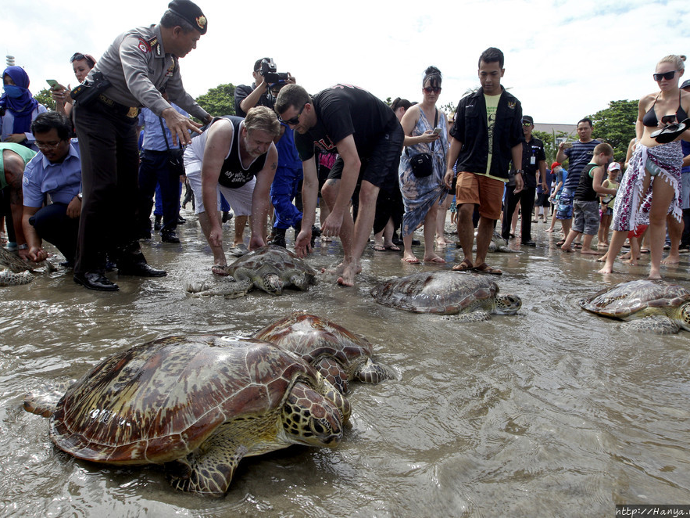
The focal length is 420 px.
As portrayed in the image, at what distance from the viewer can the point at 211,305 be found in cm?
363

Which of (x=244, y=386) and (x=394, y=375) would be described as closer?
(x=244, y=386)

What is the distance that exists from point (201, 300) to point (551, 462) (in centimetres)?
300

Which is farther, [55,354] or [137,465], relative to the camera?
[55,354]

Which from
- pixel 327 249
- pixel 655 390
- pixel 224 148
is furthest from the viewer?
pixel 327 249

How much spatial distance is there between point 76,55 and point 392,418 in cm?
658

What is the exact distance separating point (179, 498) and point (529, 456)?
1.32 metres

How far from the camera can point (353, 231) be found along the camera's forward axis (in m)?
5.00

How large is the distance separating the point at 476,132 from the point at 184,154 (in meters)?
3.66

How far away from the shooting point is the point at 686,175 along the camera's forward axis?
21.8ft

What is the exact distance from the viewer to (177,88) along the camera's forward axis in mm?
4514

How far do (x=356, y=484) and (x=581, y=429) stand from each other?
40.9 inches

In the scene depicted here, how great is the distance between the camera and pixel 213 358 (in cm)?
169

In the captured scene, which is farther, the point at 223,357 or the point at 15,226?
the point at 15,226

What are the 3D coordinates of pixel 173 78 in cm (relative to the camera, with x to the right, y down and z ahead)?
(-179, -188, 444)

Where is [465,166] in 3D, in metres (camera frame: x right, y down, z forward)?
(1.51, -1.16, 5.24)

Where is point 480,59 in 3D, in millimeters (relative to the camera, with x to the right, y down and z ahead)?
(1636, -2401, 5013)

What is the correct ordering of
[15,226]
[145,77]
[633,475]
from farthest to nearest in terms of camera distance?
[15,226], [145,77], [633,475]

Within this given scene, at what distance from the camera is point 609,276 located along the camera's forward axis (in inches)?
206

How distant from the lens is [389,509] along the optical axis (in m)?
1.41

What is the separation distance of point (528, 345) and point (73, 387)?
104 inches

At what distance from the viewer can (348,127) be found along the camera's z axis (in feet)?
13.4

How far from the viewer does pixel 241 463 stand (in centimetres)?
169
